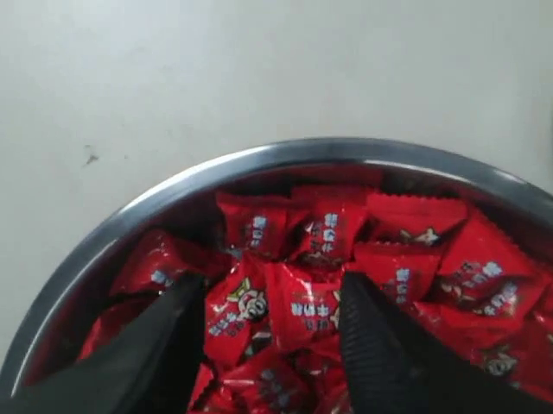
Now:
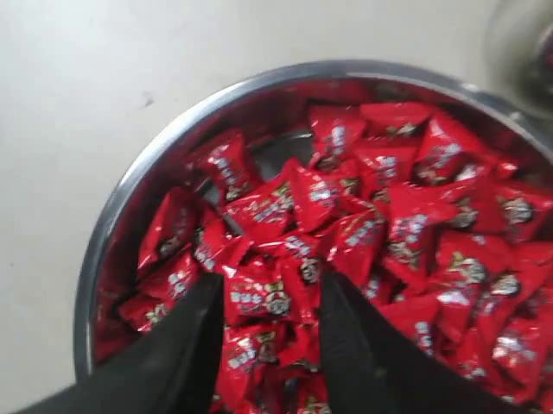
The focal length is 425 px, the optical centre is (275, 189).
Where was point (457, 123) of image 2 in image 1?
[502, 235]
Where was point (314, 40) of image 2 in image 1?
[313, 79]
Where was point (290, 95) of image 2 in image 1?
[270, 175]
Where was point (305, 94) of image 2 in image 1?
[290, 174]
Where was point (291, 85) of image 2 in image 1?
[270, 167]
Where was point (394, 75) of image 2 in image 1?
[417, 165]
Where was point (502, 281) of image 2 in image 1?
out of view
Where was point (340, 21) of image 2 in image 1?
[349, 55]
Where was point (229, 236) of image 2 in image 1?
hidden
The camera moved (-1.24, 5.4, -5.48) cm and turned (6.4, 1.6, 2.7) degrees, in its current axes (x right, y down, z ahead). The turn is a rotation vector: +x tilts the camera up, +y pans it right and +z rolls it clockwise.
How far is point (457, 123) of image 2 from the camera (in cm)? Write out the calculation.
Same point in image 1: (502, 235)
Lens distortion: small
Without the rotation = (502, 235) rotated by (-6.4, -1.6, -2.7) degrees = (494, 272)
Disparity in y = 272 − 123 = 149 px
Pixels from centre = 272 − 189 = 83 px
Depth = (focal length × move down − pixels from centre × move ahead) / disparity = (425 × 5.4 − 83 × (-5.48)) / 149 = (2295 − (-454.84)) / 149 = 2749.84 / 149 = 18.5 cm
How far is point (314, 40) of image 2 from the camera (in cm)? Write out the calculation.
Same point in image 1: (313, 79)
Lens distortion: small
Without the rotation = (313, 79) rotated by (-6.4, -1.6, -2.7) degrees = (296, 127)
Disparity in y = 127 − 40 = 87 px
Pixels from centre = 127 − 189 = -62 px
Depth = (focal length × move down − pixels from centre × move ahead) / disparity = (425 × 5.4 − (-62) × (-5.48)) / 87 = (2295 − 339.76) / 87 = 1955.24 / 87 = 22.5 cm
